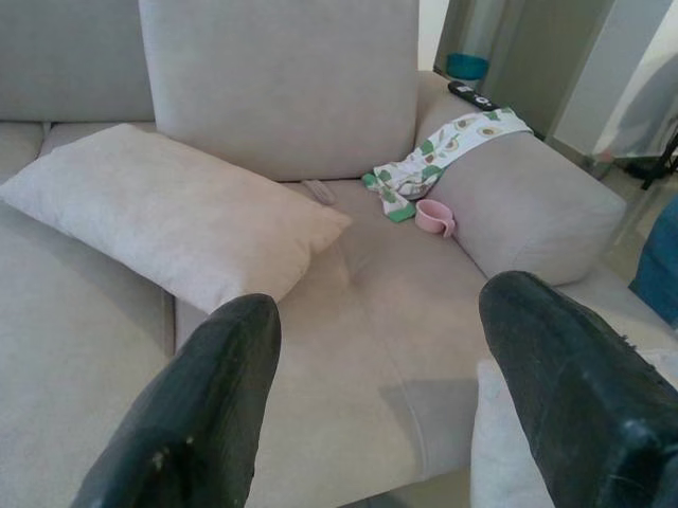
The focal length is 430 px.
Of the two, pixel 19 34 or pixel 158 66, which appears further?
pixel 19 34

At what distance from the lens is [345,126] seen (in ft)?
3.174

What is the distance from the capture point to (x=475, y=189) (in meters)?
0.869

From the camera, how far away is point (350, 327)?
0.674 metres

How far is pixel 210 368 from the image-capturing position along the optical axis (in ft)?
0.219

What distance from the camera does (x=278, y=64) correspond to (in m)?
0.879

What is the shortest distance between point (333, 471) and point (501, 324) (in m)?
0.507

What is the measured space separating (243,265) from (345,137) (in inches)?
20.40

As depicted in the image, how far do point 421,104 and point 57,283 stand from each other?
882mm

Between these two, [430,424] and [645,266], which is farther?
[645,266]

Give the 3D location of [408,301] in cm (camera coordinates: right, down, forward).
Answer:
(12.2, 7.6, 74.2)

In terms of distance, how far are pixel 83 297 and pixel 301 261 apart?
13.12 inches

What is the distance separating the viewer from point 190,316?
2.191 feet

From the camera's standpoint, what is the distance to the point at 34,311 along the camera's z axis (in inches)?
23.95

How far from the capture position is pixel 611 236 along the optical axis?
0.803m

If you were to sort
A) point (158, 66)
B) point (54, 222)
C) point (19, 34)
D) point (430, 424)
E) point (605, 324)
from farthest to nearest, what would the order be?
point (19, 34)
point (158, 66)
point (54, 222)
point (430, 424)
point (605, 324)

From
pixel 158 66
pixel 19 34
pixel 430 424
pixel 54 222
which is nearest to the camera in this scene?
pixel 430 424

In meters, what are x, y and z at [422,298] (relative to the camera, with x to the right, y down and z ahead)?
(0.148, 0.073, 0.753)

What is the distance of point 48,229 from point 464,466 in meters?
0.767

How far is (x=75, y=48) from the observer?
40.40 inches

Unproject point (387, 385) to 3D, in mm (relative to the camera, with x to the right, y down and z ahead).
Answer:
(70, 183, 610)

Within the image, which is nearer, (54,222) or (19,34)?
(54,222)

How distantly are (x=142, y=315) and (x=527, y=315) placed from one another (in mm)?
655
